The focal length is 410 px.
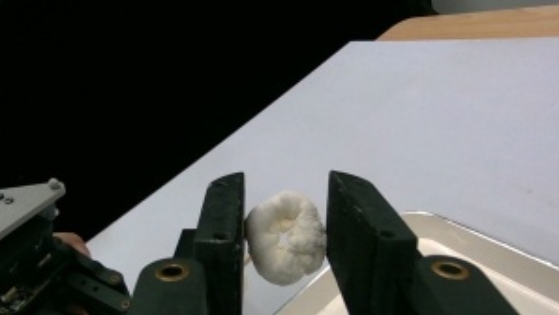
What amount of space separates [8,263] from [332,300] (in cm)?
18.7

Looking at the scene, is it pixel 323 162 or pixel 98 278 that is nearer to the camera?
pixel 98 278

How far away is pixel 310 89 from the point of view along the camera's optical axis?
56.9 cm

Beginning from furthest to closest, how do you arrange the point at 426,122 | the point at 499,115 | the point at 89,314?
the point at 426,122 → the point at 499,115 → the point at 89,314

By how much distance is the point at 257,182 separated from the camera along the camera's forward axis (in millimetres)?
428

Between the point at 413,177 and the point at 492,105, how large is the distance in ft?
0.304

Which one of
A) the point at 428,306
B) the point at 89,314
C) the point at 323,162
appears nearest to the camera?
the point at 428,306

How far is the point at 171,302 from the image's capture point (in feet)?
0.190

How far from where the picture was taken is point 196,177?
515 millimetres

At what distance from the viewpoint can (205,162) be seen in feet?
1.773

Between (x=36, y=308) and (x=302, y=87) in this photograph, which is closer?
(x=36, y=308)

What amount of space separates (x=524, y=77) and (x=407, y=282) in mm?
345

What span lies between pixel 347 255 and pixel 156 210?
17.21 inches

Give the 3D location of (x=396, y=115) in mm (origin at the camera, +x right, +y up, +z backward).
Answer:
(112, 40, -404)

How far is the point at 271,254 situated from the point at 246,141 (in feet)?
1.447

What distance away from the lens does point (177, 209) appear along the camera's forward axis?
0.469 meters

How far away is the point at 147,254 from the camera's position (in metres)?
0.417

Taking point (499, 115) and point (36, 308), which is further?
point (499, 115)

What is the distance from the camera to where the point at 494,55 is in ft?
1.328

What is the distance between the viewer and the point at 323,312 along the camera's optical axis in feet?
0.831

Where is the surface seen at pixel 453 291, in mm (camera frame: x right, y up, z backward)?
(26, -20, -62)

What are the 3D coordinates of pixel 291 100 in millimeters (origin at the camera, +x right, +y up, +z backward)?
(16, 78, -568)

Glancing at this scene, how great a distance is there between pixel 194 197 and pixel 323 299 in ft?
0.829
